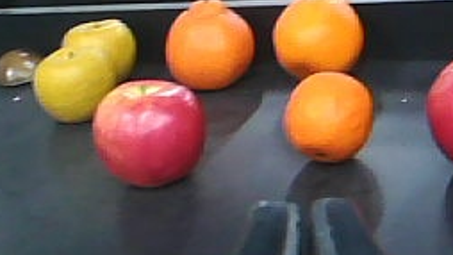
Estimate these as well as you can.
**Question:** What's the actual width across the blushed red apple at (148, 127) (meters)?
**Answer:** 0.094 m

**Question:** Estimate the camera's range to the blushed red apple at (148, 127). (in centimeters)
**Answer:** 72.8 cm

